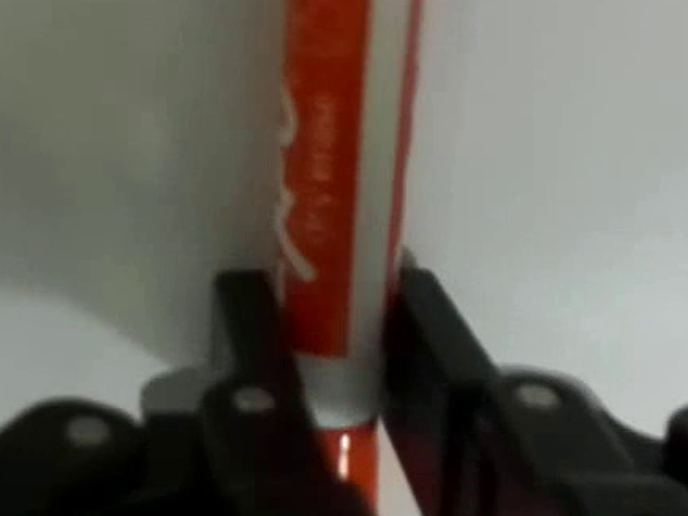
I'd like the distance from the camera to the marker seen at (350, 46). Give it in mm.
144
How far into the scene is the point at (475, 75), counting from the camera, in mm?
165
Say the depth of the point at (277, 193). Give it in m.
0.165
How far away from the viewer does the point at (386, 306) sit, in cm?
16.1
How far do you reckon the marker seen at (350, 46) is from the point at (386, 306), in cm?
3.7
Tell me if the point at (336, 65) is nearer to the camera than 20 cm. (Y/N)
Y.
